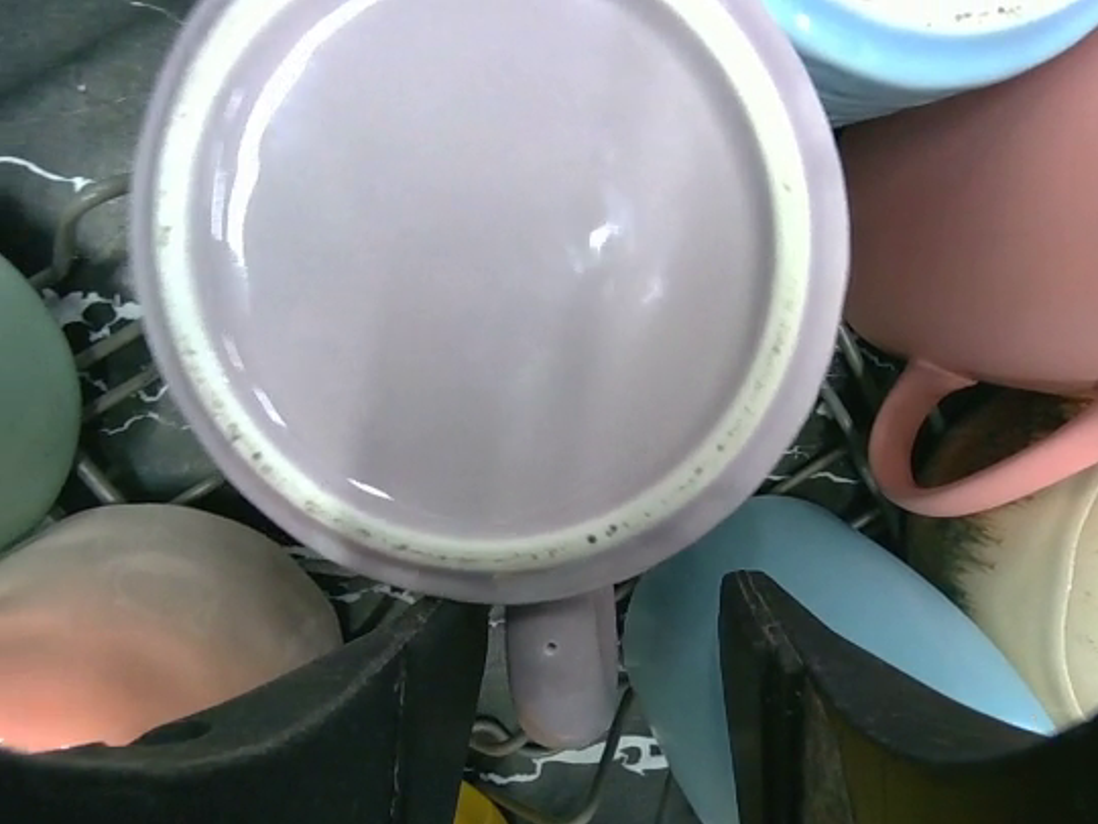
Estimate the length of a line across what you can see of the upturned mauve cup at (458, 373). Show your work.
Physical size ≈ 8.7 cm
Endpoints: (163, 373), (824, 373)
Size in the image = 824 − 163 = 661 px
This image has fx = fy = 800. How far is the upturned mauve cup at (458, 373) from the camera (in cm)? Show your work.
Distance = focal length × physical size / size in the image = 800 × 8.7 / 661 = 10.5 cm
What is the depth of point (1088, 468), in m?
0.170
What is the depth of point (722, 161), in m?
0.104
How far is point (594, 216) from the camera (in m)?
0.104
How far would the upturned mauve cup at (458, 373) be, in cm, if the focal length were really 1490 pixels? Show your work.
Distance = focal length × physical size / size in the image = 1490 × 8.7 / 661 = 19.6 cm
